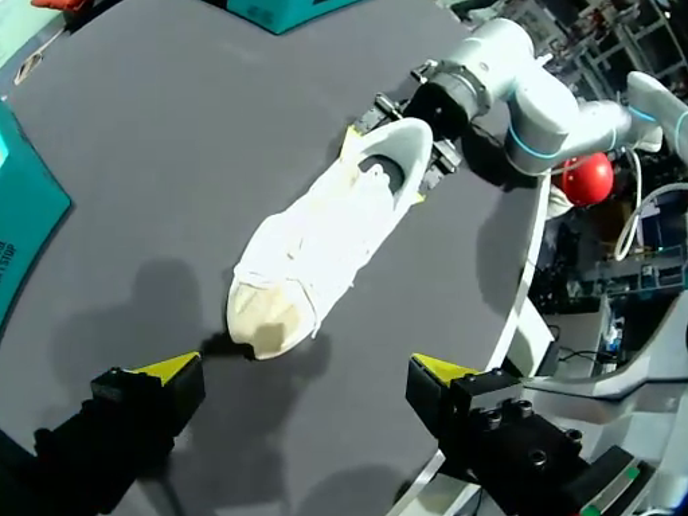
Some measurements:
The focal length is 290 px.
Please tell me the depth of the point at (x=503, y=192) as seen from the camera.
485 millimeters

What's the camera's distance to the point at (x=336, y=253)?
241 millimeters

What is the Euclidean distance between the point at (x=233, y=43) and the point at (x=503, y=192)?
545 millimeters

